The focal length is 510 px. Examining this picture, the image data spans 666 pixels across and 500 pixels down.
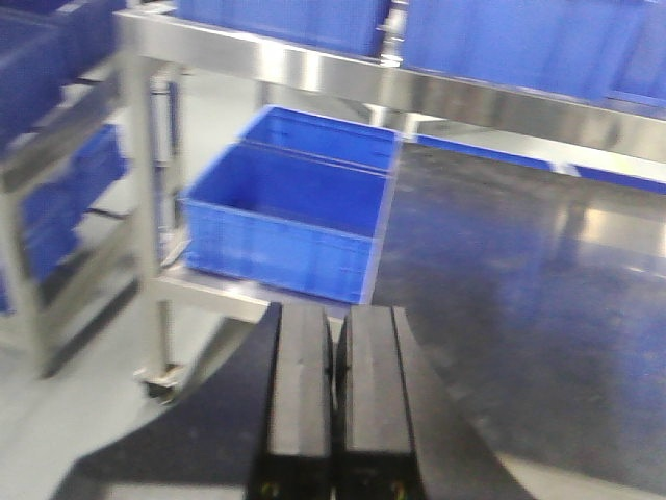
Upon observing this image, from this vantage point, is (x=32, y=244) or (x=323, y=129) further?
(x=323, y=129)

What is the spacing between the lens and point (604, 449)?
1.085 feet

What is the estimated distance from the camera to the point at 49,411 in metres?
1.065

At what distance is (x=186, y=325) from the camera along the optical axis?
4.303 ft

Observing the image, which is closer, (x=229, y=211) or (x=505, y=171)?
(x=505, y=171)

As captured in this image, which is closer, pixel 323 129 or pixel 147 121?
pixel 147 121

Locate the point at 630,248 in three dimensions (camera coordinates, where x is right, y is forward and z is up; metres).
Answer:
(0.332, 0.563, -0.025)

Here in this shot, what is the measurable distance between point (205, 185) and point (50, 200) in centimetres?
30.4

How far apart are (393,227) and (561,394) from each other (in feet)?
0.748

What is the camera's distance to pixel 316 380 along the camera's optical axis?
0.090 metres

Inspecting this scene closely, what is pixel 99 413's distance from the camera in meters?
1.073

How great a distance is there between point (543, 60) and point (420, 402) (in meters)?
0.734

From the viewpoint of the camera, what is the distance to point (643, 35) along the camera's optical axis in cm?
69.4

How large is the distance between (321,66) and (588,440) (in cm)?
56.9

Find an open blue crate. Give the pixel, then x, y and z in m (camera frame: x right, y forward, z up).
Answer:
(292, 208), at (-0.075, 1.355, 0.043)

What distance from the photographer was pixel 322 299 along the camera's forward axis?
1.075 metres

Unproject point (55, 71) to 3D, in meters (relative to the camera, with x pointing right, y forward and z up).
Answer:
(-0.501, 0.984, 0.289)

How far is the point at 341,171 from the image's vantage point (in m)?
1.253
